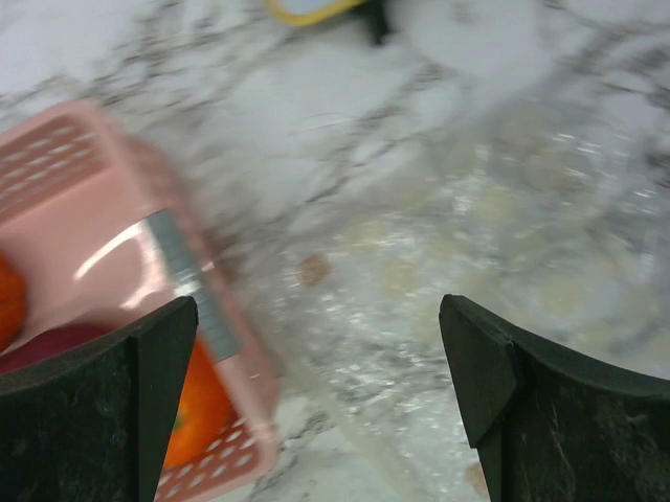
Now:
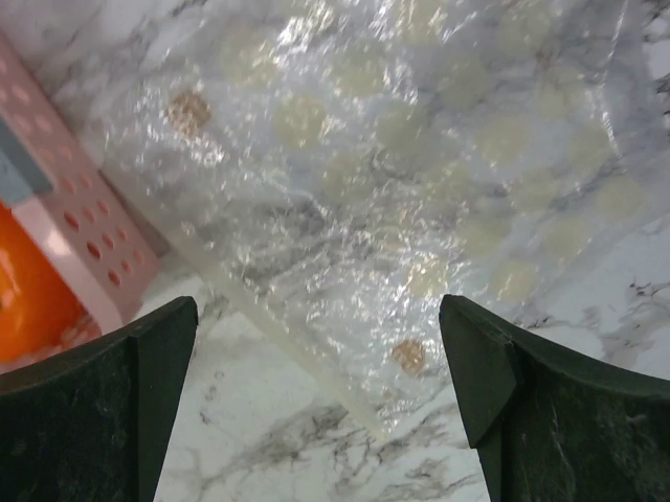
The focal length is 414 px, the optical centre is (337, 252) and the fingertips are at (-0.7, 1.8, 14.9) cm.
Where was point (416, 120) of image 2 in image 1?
[488, 279]
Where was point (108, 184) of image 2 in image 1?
[247, 320]
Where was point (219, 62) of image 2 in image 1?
[338, 235]
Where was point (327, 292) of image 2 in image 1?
[410, 416]
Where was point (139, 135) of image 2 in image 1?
[275, 285]
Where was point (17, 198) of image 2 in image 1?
[223, 357]
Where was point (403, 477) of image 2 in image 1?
out of view
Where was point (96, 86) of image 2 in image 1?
[248, 249]
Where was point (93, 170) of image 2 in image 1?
[240, 311]
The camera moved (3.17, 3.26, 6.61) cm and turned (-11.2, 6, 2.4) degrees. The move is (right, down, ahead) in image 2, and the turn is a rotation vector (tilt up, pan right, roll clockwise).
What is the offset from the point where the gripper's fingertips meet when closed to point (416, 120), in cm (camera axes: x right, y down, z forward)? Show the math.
In image 1: (488, 279)
Lens distortion: small
With the camera's turn undone = (488, 279) rotated by (11.2, -6, -2.4) degrees = (441, 193)
Parallax in y = 193 − 120 = 73 px
Pixels from centre = 193 − 252 = -59 px
Depth = (focal length × move down − pixels from centre × move ahead) / parallax = (414 × 3.26 − (-59) × 6.61) / 73 = (1349.64 − (-389.99)) / 73 = 1739.63 / 73 = 23.8 cm
Right of the camera = (x − centre x) × depth / focal length = (416 − 337) × 23.8 / 414 = 4.5 cm
Down from the camera = (y − centre y) × depth / focal length = (120 − 252) × 23.8 / 414 = -7.6 cm
From the fingertips = (right, down, depth) − fingertips = (4.5, -7.6, 23.8) − (-0.7, 1.8, 14.9) = (5.2, -9.4, 8.9) cm
Would the fingertips close on that exact spot? no
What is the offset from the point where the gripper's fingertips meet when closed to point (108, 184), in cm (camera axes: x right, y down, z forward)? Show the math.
In image 1: (247, 320)
Lens distortion: small
With the camera's turn undone = (247, 320) rotated by (11.2, -6, -2.4) degrees = (203, 244)
Parallax in x = 203 − 108 = 95 px
Pixels from centre = 203 − 337 = -134 px
Depth = (focal length × move right − pixels from centre × move ahead) / parallax = (414 × 3.17 − (-134) × 6.61) / 95 = (1312.38 − (-885.74)) / 95 = 2198.12 / 95 = 23.1 cm
Right of the camera ≈ -12.9 cm
Down from the camera ≈ -3.9 cm
From the fingertips = (right, down, depth) − fingertips = (-12.9, -3.9, 23.1) − (-0.7, 1.8, 14.9) = (-12.2, -5.7, 8.2) cm
Would the fingertips close on that exact spot? no
